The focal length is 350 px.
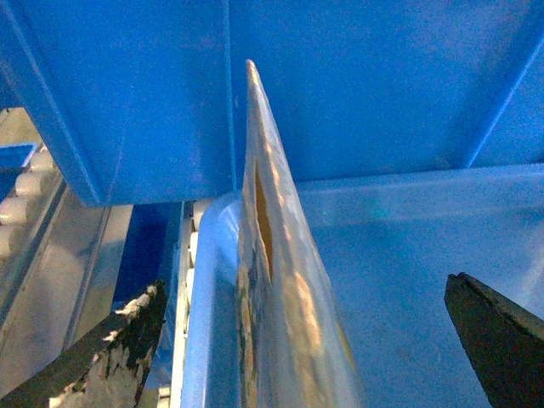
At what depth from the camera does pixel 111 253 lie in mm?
277

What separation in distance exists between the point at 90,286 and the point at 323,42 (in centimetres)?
24.0

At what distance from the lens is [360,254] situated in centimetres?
26.3

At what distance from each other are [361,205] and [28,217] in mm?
298

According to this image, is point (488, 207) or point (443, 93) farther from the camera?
point (488, 207)

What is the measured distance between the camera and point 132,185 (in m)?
0.25

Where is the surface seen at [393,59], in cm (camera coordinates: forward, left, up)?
(20.9, -6.9, 9.4)

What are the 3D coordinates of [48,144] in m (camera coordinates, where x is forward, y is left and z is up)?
(0.211, 0.143, 0.042)

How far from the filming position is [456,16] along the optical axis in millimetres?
199

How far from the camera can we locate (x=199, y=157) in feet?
0.78

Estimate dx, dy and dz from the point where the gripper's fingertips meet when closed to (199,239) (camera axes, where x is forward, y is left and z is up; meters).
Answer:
(0.132, 0.064, 0.004)

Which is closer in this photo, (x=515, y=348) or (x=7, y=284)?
(x=515, y=348)

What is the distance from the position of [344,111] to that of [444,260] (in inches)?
5.41

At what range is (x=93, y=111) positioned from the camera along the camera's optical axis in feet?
0.66

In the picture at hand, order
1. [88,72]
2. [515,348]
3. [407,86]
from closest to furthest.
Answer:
[515,348]
[88,72]
[407,86]

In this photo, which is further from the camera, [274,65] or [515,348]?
[274,65]

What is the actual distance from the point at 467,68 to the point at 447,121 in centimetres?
4.0

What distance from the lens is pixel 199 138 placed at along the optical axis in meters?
0.23

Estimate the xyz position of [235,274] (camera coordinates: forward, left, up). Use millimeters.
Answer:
(242, 32, -44)

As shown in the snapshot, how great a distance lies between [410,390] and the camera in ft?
0.65

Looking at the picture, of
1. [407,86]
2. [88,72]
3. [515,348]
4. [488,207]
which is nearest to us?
[515,348]

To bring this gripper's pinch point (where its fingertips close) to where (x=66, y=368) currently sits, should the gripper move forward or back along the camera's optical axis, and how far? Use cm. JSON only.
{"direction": "back", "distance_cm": 3.5}

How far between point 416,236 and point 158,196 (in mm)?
205

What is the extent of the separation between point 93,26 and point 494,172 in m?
0.30

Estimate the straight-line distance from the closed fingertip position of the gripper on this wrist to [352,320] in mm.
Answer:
141

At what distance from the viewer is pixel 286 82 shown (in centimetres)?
20.8

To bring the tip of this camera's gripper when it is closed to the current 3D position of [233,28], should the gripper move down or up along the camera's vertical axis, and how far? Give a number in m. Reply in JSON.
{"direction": "up", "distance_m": 0.120}
